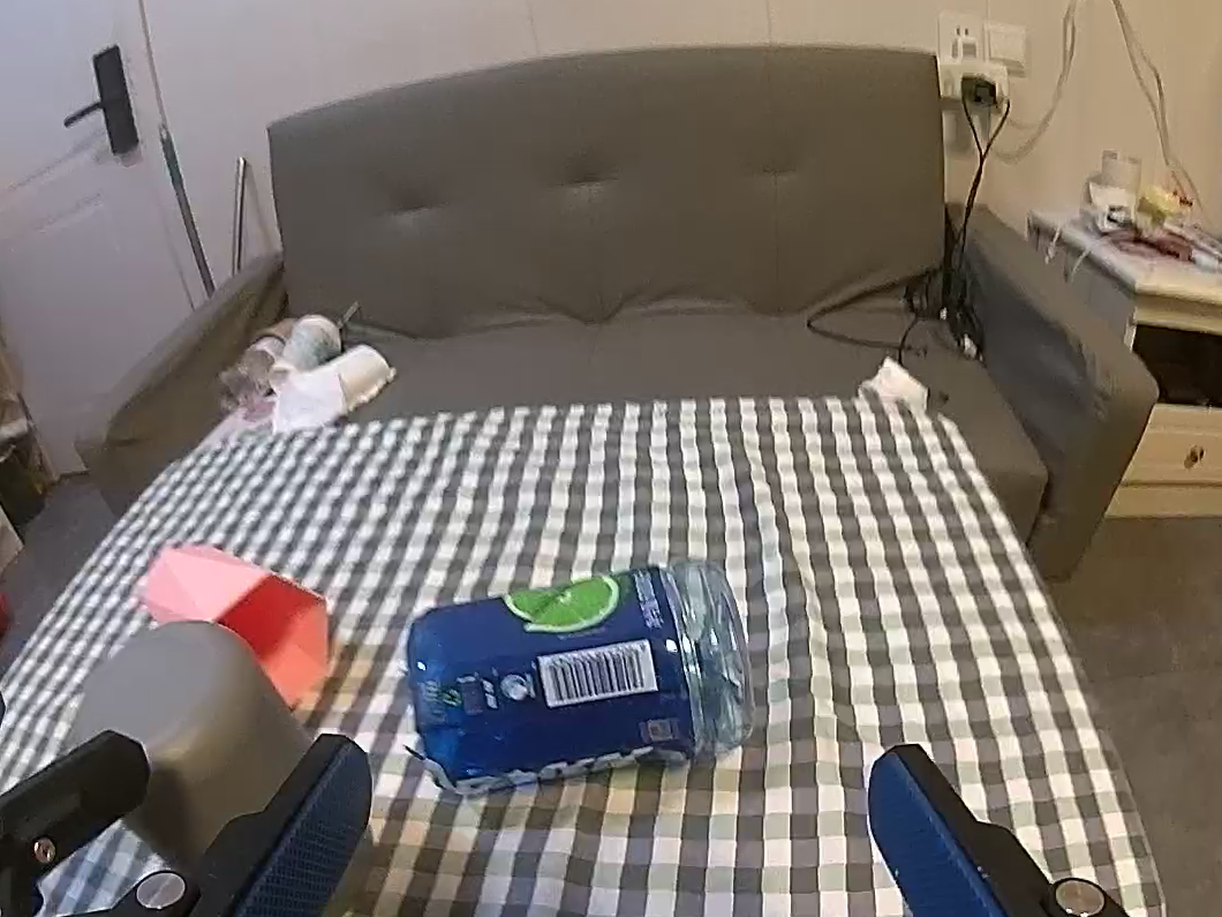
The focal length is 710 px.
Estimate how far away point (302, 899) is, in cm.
8.0
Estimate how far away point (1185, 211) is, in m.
0.924
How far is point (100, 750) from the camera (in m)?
0.118
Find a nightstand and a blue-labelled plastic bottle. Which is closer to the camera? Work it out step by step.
Nightstand: at (1200, 367), depth ≈ 94.8 cm
Blue-labelled plastic bottle: at (583, 684), depth ≈ 21.5 cm
Comparison: 21.5 < 94.8
Closer to the camera: blue-labelled plastic bottle
